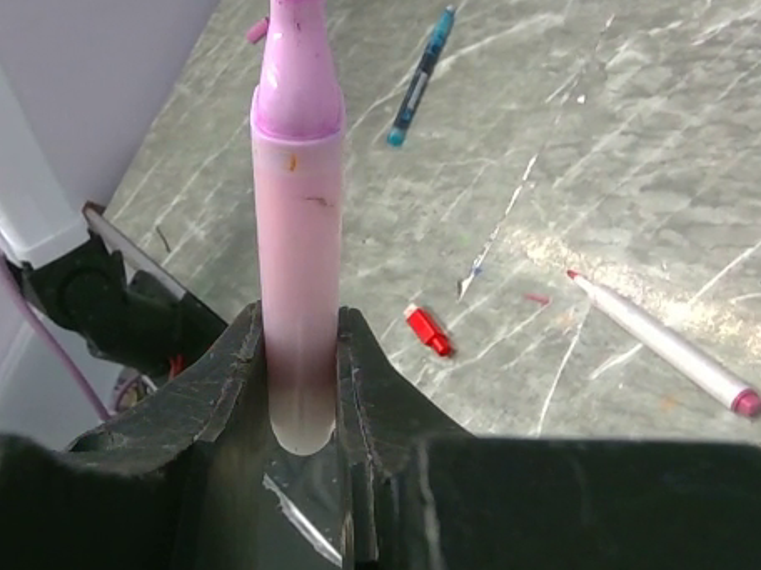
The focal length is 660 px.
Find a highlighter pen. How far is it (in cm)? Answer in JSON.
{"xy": [297, 109], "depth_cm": 9.3}
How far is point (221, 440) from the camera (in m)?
0.076
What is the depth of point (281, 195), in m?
0.102
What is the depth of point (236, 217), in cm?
60.2
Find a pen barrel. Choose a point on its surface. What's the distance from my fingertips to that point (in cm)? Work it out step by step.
Where the fingertips would meet: at (302, 324), depth ≈ 14.9 cm
Pen barrel: at (297, 172), depth ≈ 9.9 cm
Forward = object depth - fingertip depth = 9.9 - 14.9 = -5.0 cm
Right of the fingertips ≈ 0.1 cm
Down from the fingertips ≈ -2.9 cm
Total distance = √(forward² + right² + down²) = √((-5.0)² + 0.1² + (-2.9)²) = 5.8 cm
